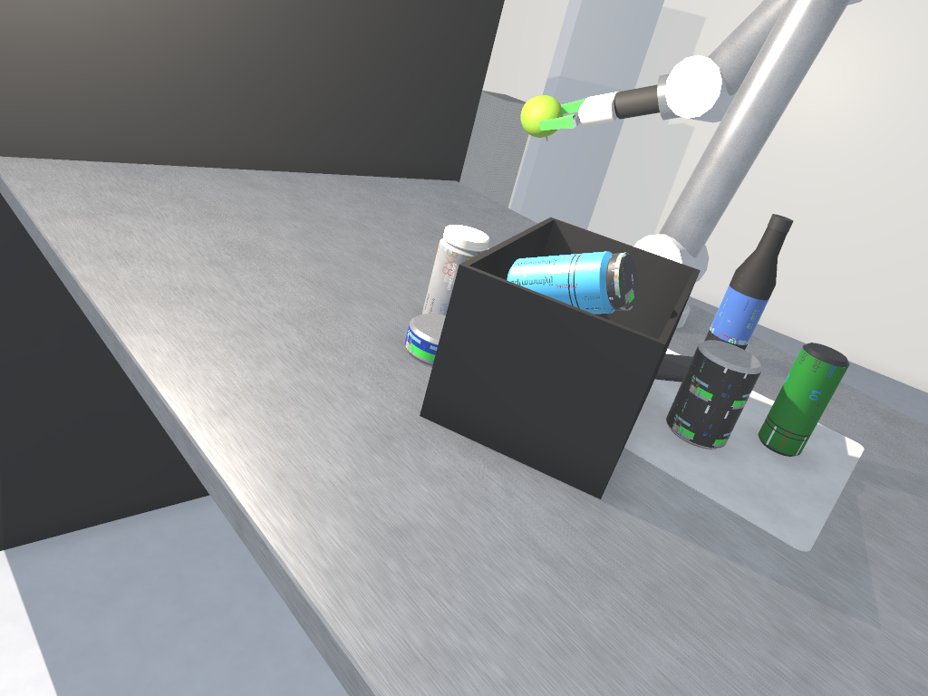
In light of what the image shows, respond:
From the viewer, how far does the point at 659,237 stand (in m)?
1.12

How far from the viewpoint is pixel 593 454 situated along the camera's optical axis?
0.66 meters

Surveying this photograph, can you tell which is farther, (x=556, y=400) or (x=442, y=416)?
(x=442, y=416)

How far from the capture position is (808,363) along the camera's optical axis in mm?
811

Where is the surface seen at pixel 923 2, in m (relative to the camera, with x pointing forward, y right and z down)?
(3.360, 2.197, -1.652)

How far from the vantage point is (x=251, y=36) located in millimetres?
1264

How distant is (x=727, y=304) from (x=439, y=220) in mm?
593

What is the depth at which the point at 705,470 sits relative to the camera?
775 mm

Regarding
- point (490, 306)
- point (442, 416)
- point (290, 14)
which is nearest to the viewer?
point (490, 306)

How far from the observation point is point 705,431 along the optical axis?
0.81 m

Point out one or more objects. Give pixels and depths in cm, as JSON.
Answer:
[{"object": "jar", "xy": [582, 279], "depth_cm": 67.2}, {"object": "bottle", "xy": [750, 288], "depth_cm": 102.1}]

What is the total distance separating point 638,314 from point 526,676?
53.9cm

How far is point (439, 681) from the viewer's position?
451mm

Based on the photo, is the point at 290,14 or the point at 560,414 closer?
the point at 560,414

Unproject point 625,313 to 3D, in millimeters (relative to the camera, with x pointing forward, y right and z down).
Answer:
(910, 209, -45)

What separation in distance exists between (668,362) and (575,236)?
0.24 metres

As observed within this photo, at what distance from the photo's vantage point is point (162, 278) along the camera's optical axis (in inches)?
34.05

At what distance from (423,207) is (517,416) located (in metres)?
0.87
